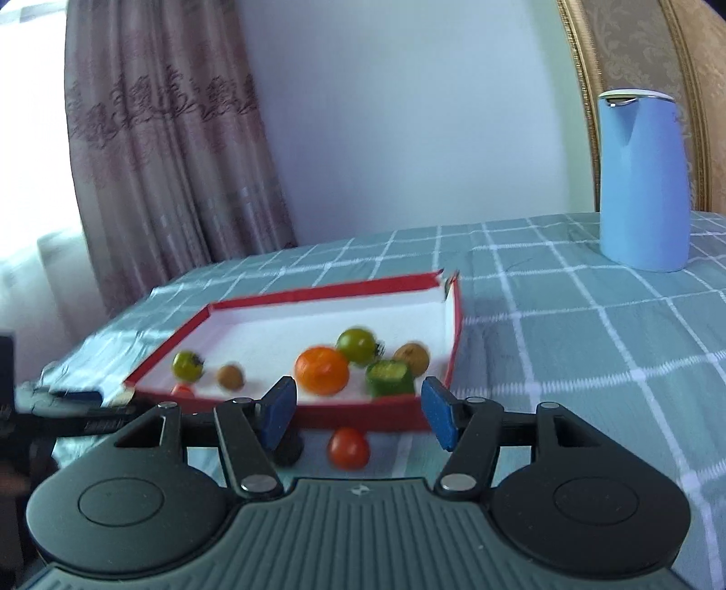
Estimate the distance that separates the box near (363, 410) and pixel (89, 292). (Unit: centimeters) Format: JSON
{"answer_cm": 104.7}
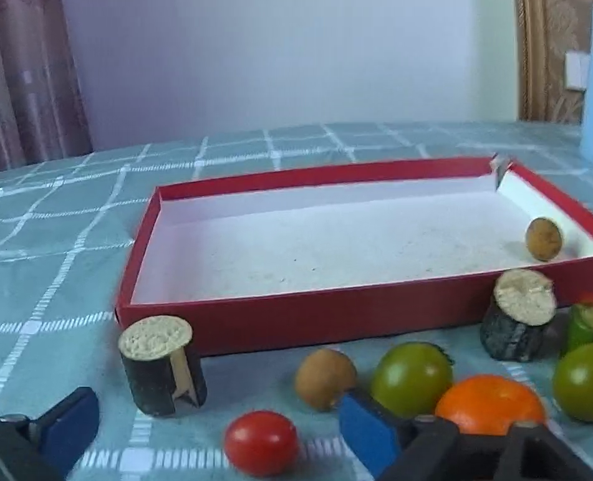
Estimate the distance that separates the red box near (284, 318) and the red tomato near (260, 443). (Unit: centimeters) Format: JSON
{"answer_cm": 7.3}
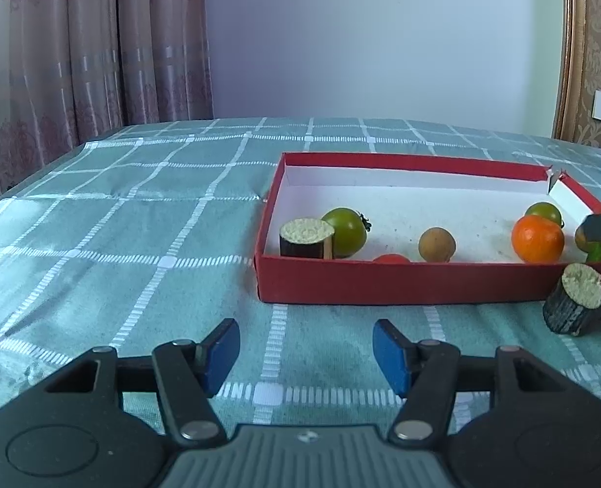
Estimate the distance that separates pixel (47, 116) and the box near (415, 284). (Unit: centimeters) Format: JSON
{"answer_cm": 93.0}
